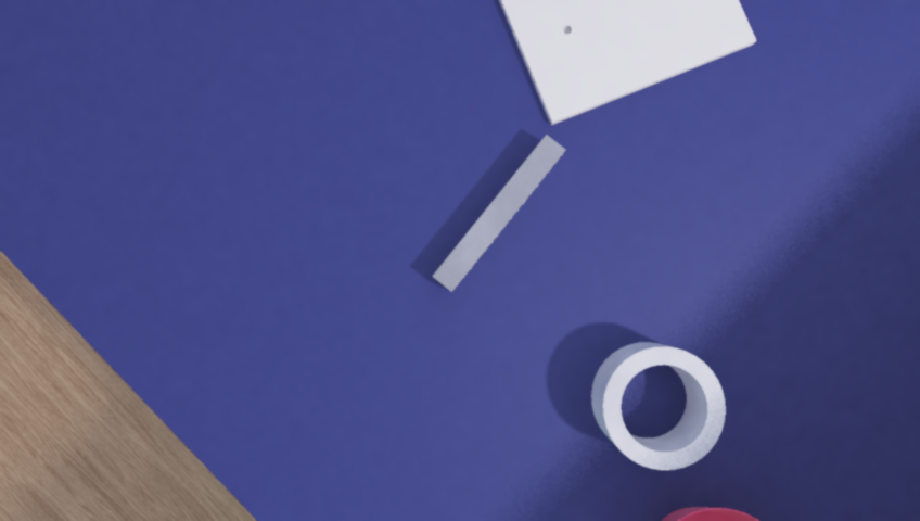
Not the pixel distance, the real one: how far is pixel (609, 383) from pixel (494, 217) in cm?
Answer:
18 cm
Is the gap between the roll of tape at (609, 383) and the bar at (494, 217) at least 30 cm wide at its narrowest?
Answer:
Nope
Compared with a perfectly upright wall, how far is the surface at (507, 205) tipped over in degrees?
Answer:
90°
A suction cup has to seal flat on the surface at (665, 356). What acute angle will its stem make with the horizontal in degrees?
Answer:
90°
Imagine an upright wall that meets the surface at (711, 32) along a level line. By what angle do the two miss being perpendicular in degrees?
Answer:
0°
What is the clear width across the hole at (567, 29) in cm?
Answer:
1 cm
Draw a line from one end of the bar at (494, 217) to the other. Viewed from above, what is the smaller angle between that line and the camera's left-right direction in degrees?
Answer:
51°
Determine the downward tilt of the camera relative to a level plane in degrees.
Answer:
87°
